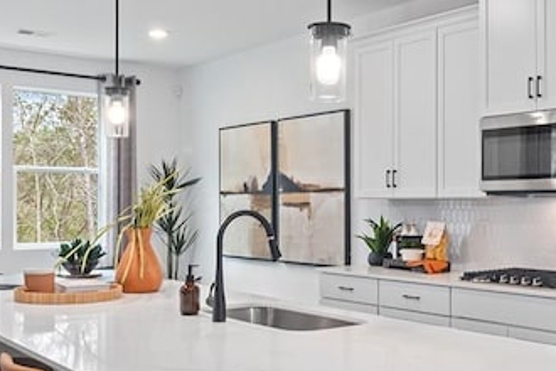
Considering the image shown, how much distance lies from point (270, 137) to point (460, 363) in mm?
4536

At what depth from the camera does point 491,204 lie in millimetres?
4670

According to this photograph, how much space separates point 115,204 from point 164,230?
0.53m

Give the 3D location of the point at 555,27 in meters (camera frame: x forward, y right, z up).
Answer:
(3.82, 1.36, 0.78)

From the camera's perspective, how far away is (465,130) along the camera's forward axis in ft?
14.6

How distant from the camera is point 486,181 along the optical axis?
13.8ft

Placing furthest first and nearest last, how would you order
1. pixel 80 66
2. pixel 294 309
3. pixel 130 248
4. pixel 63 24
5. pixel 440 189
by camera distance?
pixel 80 66 > pixel 63 24 > pixel 440 189 > pixel 130 248 > pixel 294 309

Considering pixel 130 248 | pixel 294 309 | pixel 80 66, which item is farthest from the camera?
pixel 80 66

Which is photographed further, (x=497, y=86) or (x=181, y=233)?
(x=181, y=233)

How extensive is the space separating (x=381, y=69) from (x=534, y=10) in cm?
126

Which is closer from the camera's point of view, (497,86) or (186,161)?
(497,86)

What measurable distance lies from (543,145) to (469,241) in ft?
3.53

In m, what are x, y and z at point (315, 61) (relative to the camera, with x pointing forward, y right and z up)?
(2.50, 0.12, 0.39)

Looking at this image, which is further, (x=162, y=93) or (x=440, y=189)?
(x=162, y=93)

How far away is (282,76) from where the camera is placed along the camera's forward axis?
6.35m

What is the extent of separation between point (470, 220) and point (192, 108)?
365 centimetres

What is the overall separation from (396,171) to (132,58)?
3359 mm

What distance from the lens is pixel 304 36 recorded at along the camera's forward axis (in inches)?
241

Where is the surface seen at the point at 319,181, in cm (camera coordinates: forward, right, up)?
(592, 32, 3)

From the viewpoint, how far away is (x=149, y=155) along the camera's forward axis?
7631 mm

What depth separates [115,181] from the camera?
7.31 meters

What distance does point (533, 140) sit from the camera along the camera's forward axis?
155 inches

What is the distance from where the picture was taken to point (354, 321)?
9.06 feet
